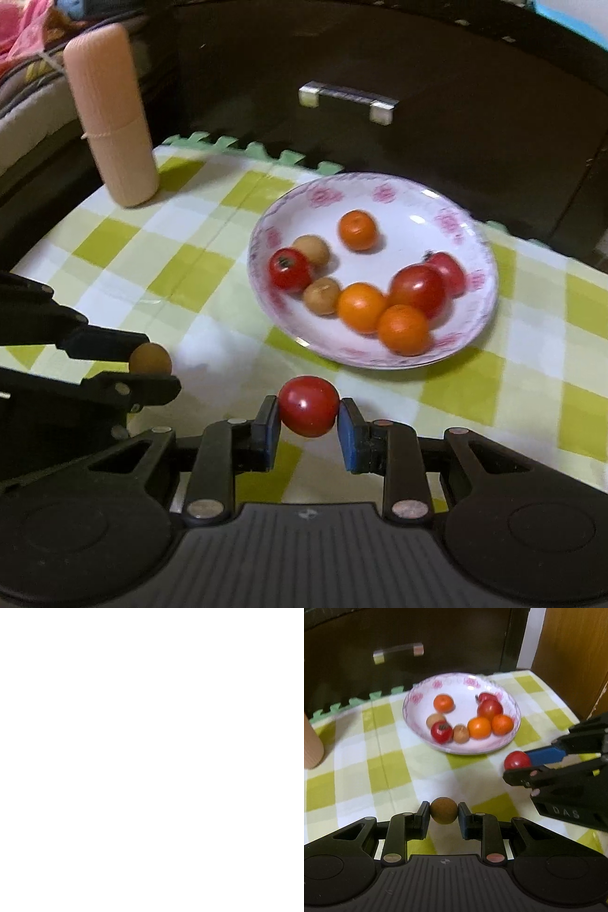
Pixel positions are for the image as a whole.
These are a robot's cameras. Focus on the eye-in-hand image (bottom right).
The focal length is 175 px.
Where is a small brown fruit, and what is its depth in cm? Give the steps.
Location: (444, 810)
Edges: (444, 796), (444, 824)
Span in pixels = 824 − 796 = 28 px
True span ≈ 2.4 cm
Distance from the camera = focal length × true span / span in pixels = 175 × 2.4 / 28 = 15.0 cm
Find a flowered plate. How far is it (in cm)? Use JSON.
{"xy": [464, 699], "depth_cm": 29.8}
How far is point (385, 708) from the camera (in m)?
0.293
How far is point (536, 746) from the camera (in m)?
0.259
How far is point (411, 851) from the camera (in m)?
0.179
